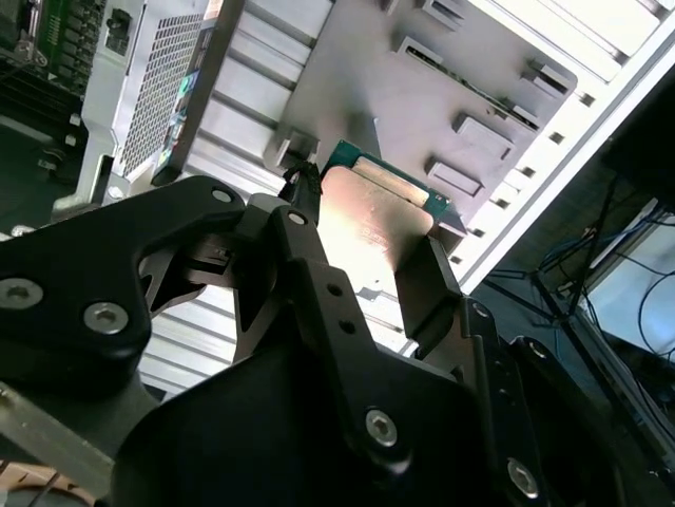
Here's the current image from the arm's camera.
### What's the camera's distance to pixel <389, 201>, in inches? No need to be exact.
6 in

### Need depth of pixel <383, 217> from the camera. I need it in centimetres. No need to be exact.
15 cm

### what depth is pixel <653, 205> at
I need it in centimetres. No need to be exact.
108 cm

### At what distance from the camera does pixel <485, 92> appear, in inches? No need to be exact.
14 in

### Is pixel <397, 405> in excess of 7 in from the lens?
No

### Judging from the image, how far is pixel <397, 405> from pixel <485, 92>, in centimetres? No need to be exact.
36 cm

